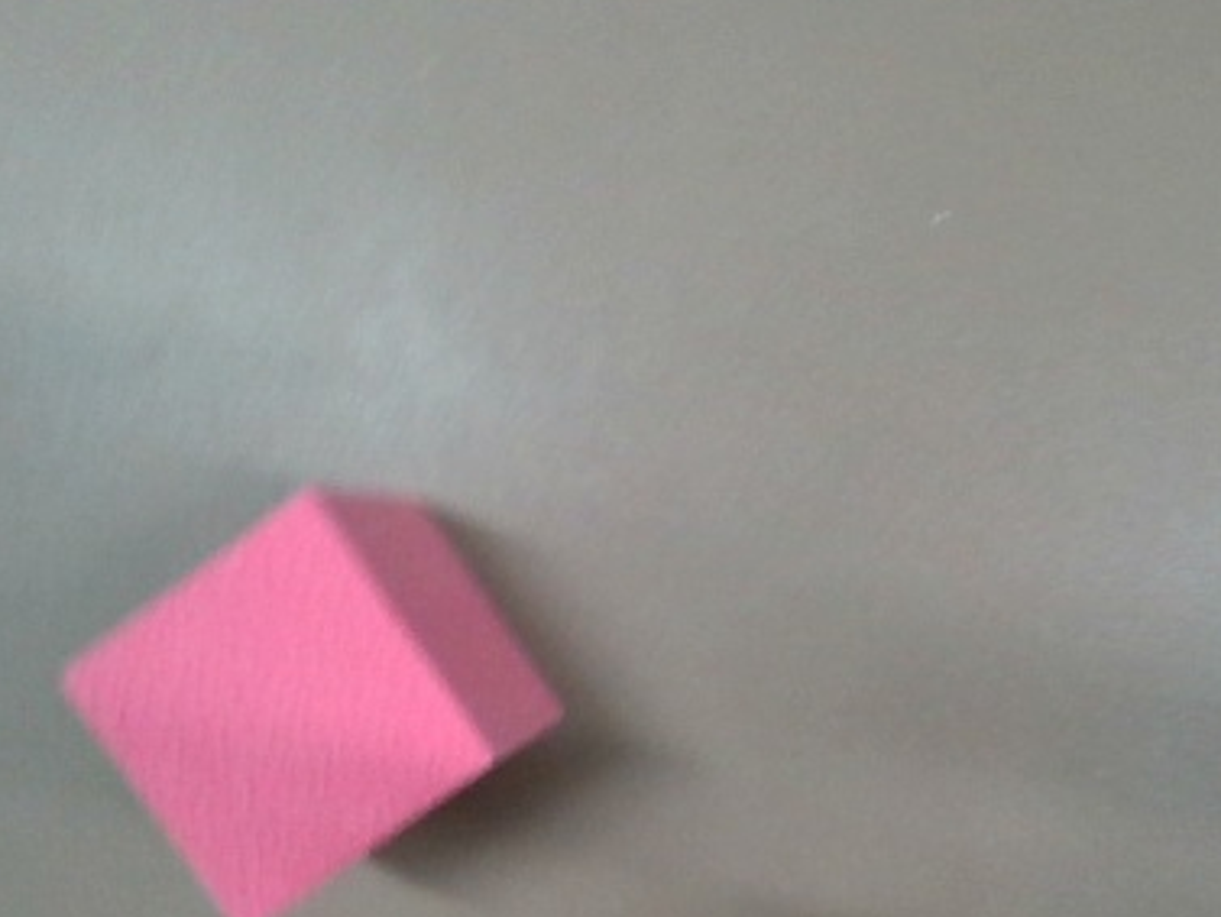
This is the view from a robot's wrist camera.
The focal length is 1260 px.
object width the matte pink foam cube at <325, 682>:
8.0 centimetres
